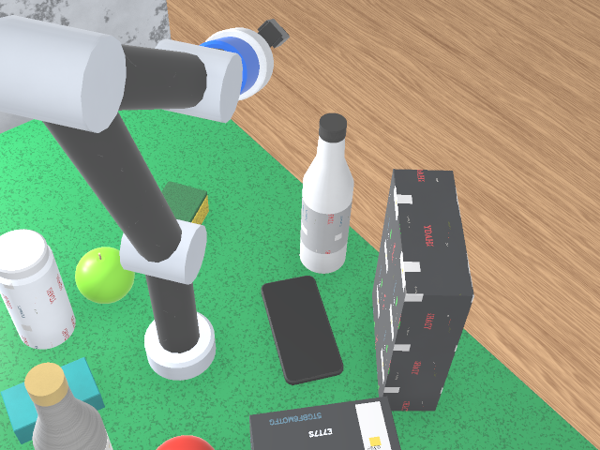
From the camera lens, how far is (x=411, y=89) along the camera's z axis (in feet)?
8.82

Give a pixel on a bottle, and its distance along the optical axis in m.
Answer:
[326,200], 0.879 m

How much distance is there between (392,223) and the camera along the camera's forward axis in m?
0.79

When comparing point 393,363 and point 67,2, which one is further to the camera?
point 67,2

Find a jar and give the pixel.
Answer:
(32, 288)

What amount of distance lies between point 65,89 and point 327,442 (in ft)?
1.48

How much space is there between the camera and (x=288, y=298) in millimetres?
947

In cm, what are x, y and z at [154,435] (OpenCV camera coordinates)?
(-15.7, 22.7, 83.5)

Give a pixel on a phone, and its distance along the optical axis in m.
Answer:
(301, 330), 0.917 m

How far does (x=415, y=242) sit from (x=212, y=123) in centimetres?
52.5

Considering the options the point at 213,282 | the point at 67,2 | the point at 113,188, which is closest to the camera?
the point at 113,188

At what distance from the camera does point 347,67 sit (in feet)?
9.06

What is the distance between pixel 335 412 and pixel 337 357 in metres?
0.12

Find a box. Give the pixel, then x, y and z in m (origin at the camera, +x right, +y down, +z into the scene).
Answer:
(420, 289), at (0.109, 0.058, 0.694)

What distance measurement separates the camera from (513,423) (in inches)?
33.58

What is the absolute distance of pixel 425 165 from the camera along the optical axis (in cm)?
244.3

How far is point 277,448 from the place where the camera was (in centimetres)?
74.8

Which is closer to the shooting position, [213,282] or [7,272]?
[7,272]

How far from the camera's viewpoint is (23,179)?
1077 mm

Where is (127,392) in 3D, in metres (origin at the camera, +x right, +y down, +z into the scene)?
(-0.193, 0.187, 0.868)

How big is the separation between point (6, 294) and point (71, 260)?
17.1 centimetres
